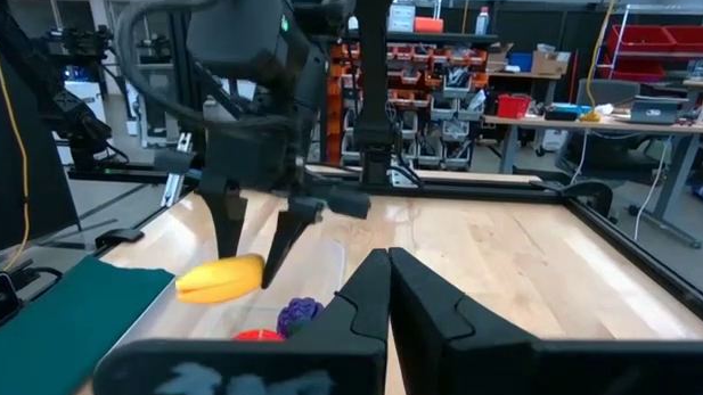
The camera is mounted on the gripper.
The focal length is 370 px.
(1) What's the 3D distance the surface at (575, 128) to the surface at (416, 44) in metres?
Solution: 1.06 m.
(2) I'd like the distance from the camera to the surface at (424, 370). (in metres)
Solution: 0.07 m.
(3) Which sits further from the lens, the surface at (676, 110) or the surface at (555, 268)?
Solution: The surface at (676, 110).
(4) Are the camera and the surface at (680, 216) less than 1 m apart?
Solution: No.
(5) I want to know how far the surface at (416, 44) is from the camera. (in metres)
Solution: 2.13 m.
(6) what is distance between the surface at (424, 370) and the surface at (680, 216)
(in metres)
Solution: 3.66 m.
(7) The surface at (575, 128) is how far from the camera in metres?
Solution: 2.17 m.
(8) Estimate the distance from the camera to the surface at (590, 364). (in metres)
Solution: 0.03 m.
